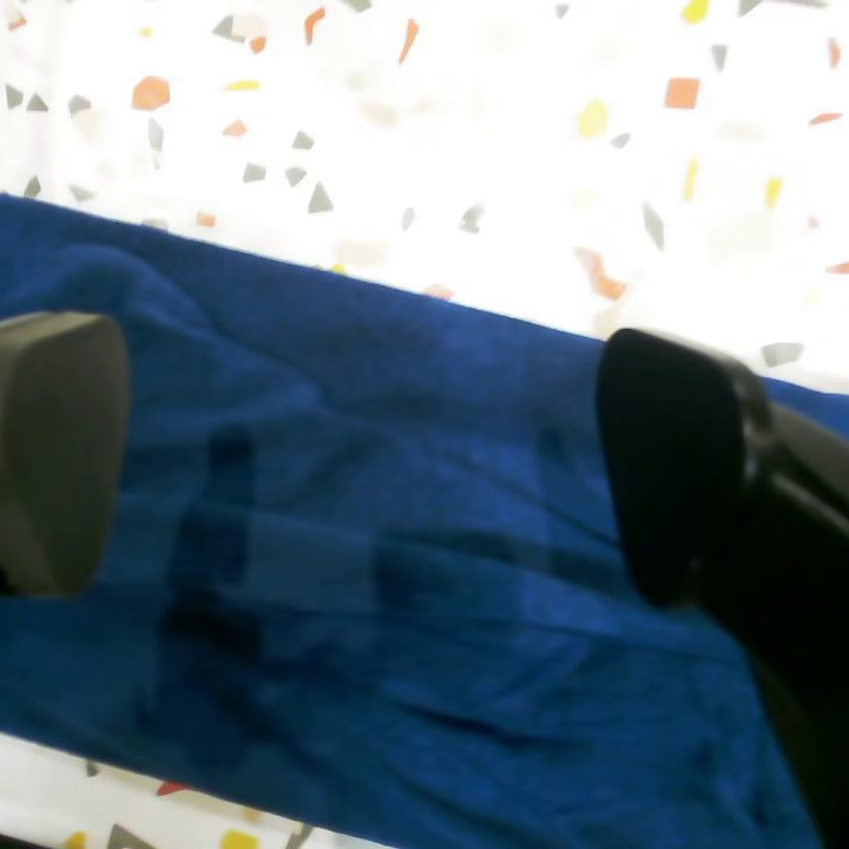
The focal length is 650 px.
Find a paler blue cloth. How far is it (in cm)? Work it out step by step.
Location: (361, 650)
Edges: (145, 771), (273, 262)
Span in the image = sqrt((273 - 145)**2 + (771 - 262)**2) = 525 px
True span ~ 18.3 cm
Depth = focal length * true span / span in the image = 650 * 18.3 / 525 = 22.7 cm
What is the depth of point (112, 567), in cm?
22.6
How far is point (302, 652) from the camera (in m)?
0.216
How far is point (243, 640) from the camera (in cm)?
21.9
